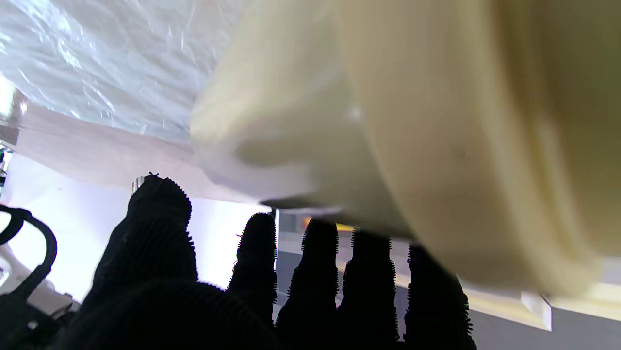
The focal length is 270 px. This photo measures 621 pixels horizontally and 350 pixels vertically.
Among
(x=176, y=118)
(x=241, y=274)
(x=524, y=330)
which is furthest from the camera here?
(x=524, y=330)

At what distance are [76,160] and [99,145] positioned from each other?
4.89 inches

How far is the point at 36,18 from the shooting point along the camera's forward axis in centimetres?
11.4

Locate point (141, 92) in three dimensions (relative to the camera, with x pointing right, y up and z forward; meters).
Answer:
(-0.106, 0.060, 0.172)

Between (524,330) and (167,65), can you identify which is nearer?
(167,65)

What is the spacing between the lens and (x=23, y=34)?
0.125m

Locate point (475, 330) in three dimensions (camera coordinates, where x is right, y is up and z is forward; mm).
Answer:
(263, -225, 403)

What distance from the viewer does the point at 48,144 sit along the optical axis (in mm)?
317

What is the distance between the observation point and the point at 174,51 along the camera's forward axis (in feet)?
0.430

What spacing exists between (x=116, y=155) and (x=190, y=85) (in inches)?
10.26

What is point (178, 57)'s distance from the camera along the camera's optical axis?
13.5 centimetres

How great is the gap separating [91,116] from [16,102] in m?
0.053

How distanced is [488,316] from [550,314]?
0.079 m

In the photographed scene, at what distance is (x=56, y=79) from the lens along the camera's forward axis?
0.161 m

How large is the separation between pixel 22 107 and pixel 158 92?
0.137 meters

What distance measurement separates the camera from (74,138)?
0.291m

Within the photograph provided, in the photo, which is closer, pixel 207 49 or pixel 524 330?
pixel 207 49

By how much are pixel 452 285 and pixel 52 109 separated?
0.289 m

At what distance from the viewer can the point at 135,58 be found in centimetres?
13.8

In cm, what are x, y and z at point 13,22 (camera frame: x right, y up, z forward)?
(-13.3, 7.4, 11.8)

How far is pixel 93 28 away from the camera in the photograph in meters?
0.118

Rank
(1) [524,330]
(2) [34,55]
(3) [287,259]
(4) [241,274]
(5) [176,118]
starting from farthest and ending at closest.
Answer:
(3) [287,259] > (1) [524,330] > (5) [176,118] > (2) [34,55] > (4) [241,274]

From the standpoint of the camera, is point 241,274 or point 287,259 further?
point 287,259
